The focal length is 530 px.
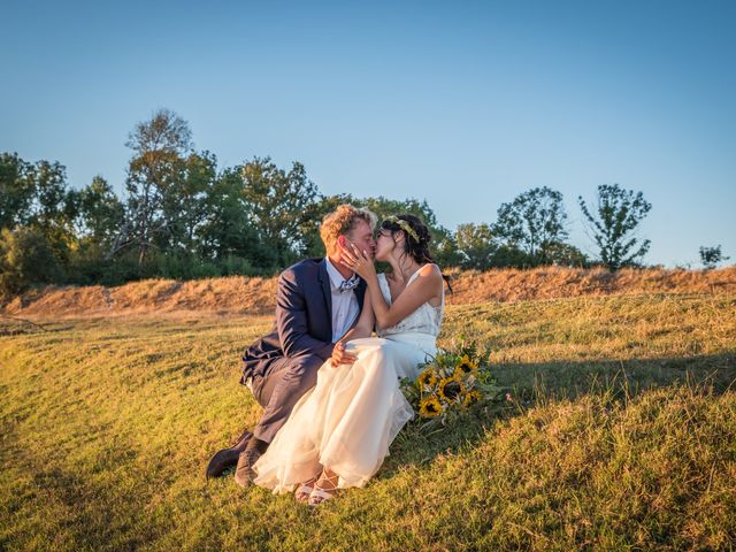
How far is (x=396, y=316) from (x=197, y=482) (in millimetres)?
2830

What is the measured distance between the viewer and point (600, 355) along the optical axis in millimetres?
7145

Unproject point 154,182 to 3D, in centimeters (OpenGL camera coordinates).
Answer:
(-1929, 848, -4816)

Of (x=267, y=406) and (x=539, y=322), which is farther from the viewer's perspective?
(x=539, y=322)

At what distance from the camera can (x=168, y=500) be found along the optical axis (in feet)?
18.2

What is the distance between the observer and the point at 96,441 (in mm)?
8219

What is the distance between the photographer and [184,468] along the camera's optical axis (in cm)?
648

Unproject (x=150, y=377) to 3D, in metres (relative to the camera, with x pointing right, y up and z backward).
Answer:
(-4.61, -2.15, -11.26)

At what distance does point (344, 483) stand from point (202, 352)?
898 centimetres

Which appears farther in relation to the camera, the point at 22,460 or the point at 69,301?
the point at 69,301

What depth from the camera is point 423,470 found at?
4574 millimetres

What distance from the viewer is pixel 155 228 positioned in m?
48.0

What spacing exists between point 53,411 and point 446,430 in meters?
8.74

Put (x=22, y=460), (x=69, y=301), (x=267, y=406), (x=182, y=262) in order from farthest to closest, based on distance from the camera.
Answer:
(x=182, y=262)
(x=69, y=301)
(x=22, y=460)
(x=267, y=406)

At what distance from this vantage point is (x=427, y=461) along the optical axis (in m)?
4.72

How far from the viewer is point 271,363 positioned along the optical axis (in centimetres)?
593

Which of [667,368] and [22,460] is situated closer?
[667,368]

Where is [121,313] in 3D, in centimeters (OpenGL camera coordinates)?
(-1262, -191, -2725)

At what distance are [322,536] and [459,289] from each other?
1994cm

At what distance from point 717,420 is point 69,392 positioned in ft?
38.6

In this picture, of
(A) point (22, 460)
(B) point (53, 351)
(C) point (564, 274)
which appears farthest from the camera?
(C) point (564, 274)

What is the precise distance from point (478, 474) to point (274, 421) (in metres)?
2.16

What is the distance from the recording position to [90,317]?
2603 centimetres
